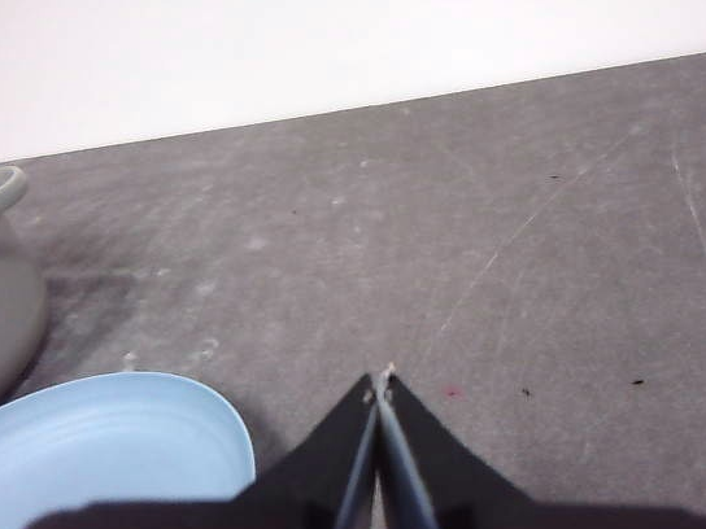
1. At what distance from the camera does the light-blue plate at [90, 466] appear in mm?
298
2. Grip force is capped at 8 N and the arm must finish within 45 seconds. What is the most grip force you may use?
I may use at most 8 N of grip force.
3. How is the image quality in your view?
The image is a bit soft and grainy, and the area at the top is very bright.
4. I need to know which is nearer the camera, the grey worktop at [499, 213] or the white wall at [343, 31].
grey worktop
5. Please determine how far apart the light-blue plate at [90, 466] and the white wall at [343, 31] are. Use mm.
561
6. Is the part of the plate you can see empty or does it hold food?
Empty
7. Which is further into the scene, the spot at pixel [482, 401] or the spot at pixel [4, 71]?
spot at pixel [4, 71]
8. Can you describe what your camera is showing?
My dark gripper is over a scratched grey surface with a light-blue plate at the lower left, part of a rounded greyish object at the left edge, and a plain white area behind.
